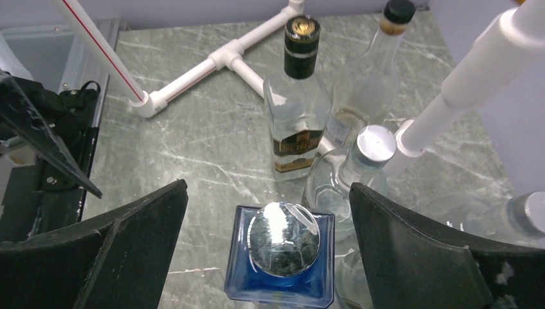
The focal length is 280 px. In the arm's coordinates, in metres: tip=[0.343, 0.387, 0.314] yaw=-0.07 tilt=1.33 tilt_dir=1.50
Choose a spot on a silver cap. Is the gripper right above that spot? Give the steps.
Silver cap: pixel (283, 241)
Spot straight below the gripper: (273, 254)
Error right in the image ≈ 0.008 m
Error up in the image ≈ -0.031 m (measured parallel to the ground, though from here the point appears above the landing spot)
Image right, in the arm's axes = (cos(yaw), sin(yaw)) = (cos(-0.07), sin(-0.07)) = (0.998, -0.070)
Image up, in the arm's axes = (-sin(yaw), cos(yaw)) = (0.070, 0.998)
Move = error right × image right + error up × image up = 0.008 × (0.998, -0.070) + (-0.031) × (0.070, 0.998) = (0.006, -0.031) m
Goal = tip + move = (0.343, 0.387) + (0.006, -0.031) = (0.349, 0.356) m
Length of the move = √(0.006² + (-0.031)²) = 0.032 m
Lined up (within 0.02 m)? 0.032 ≥ 0.02, so no
